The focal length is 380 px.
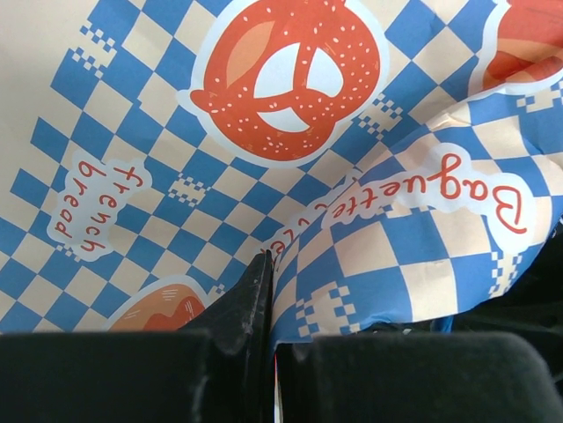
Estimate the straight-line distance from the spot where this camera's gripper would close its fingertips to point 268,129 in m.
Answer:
0.051

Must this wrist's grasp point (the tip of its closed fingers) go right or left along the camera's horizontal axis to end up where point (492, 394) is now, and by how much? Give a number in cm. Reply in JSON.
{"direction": "right", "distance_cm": 2.1}

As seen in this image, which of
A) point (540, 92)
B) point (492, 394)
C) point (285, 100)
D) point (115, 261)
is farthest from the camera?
point (115, 261)

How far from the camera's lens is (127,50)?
12.5cm

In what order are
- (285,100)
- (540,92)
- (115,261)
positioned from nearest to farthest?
(540,92) < (285,100) < (115,261)

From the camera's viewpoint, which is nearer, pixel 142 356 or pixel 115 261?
pixel 142 356

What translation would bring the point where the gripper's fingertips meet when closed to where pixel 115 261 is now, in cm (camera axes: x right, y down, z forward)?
(-6.7, 0.1, 1.3)

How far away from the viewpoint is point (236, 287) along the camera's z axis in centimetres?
10.8

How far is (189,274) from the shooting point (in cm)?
16.2

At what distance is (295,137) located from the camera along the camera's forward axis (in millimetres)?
136

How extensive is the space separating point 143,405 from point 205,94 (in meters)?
0.116

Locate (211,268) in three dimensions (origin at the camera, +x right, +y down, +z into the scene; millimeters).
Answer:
(-30, 24, 161)

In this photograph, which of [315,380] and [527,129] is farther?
[527,129]

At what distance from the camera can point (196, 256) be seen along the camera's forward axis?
16.0 cm

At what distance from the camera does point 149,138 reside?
0.139 meters

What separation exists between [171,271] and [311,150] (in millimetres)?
79

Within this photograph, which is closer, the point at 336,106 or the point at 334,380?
the point at 334,380

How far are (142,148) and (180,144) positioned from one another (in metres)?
0.015

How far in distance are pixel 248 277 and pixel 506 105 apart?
0.294 ft

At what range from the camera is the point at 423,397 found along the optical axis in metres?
0.030

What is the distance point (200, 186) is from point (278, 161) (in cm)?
3.2

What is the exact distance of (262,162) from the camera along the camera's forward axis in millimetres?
141

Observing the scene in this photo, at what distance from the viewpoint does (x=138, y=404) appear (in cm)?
3.0

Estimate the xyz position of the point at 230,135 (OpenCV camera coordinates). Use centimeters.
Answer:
(-1.8, -2.7, 13.7)

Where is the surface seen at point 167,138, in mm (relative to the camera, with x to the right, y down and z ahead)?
(-42, -27, 139)

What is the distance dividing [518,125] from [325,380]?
0.105 meters
